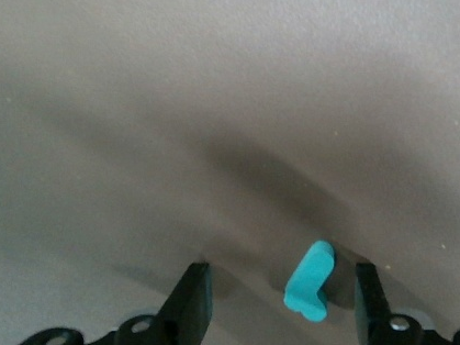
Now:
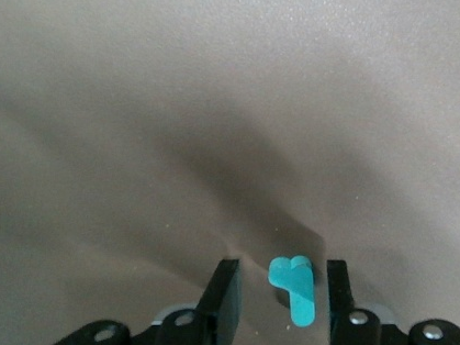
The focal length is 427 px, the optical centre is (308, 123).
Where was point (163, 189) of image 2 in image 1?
[327, 92]
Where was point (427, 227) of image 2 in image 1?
out of view
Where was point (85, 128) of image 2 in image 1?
[238, 34]
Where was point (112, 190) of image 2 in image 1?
[273, 101]
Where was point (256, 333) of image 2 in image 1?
[444, 248]
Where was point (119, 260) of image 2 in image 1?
[287, 180]
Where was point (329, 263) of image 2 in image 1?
on the gripper
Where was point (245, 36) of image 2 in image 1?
out of view
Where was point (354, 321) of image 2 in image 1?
on the gripper
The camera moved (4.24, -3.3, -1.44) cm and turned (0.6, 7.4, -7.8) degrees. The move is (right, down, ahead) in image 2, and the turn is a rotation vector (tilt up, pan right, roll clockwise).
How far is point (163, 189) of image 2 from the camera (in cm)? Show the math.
In image 1: (327, 92)
Lens distortion: small
With the camera's turn undone = (327, 92) rotated by (-0.6, -7.4, 7.8) degrees = (276, 96)
Shift in x = 276 - 163 = 113 px
Pixels from centre = 276 - 308 = -32 px
Depth = (focal length * move right - pixels from centre * move ahead) / shift = (427 * 4.24 - (-32) * (-1.44)) / 113 = (1810.48 - 46.08) / 113 = 1764.4 / 113 = 15.6 cm
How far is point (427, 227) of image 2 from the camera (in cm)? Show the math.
In image 1: out of view, so can't triangulate
Estimated depth ~ 16.4 cm
